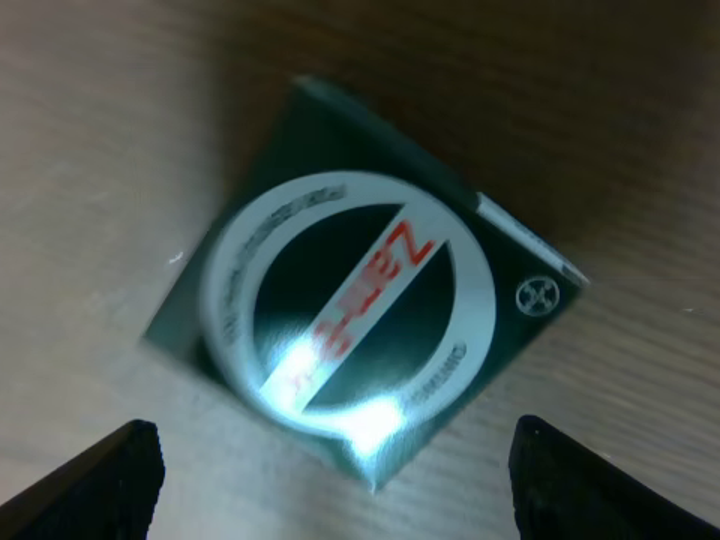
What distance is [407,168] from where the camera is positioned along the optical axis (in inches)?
3.32

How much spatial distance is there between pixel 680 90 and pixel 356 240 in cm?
7.2

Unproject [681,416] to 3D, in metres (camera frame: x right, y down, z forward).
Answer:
(0.081, 0.037, 0.129)

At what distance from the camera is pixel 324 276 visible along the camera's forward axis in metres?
0.092

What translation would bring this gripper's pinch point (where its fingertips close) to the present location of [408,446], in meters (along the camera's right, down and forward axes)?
(0.018, 0.004, 0.011)

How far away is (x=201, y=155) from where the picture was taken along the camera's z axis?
4.35 inches

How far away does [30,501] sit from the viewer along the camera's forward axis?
60 millimetres

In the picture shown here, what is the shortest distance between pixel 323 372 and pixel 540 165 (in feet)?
0.210

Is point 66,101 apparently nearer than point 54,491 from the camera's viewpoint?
No

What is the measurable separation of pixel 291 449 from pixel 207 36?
11.0 cm

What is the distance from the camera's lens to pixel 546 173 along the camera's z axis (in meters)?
0.108

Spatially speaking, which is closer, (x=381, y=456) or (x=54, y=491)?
(x=54, y=491)

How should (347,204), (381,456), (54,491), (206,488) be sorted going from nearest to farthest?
(54,491)
(347,204)
(381,456)
(206,488)

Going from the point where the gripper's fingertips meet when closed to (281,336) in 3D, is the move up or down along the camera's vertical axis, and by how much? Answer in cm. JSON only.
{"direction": "up", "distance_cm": 2.1}

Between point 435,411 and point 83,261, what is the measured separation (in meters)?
0.095

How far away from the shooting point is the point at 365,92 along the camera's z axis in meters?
0.104

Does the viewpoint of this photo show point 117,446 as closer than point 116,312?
Yes

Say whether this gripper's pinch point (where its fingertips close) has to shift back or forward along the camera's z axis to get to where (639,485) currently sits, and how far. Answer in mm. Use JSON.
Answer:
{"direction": "back", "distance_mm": 30}

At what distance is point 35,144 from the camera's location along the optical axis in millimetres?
111

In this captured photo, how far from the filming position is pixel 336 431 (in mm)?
105

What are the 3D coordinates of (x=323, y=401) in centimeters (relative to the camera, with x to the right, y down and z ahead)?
(-0.8, 2.8, 10.3)

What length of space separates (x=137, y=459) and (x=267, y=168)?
56 millimetres

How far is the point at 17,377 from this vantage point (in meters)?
0.137

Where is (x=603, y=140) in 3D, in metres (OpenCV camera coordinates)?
(0.051, -0.027, 0.105)

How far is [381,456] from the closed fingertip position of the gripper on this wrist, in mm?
19

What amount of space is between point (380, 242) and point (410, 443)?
0.046 metres

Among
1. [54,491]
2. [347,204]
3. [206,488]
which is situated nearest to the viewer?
[54,491]
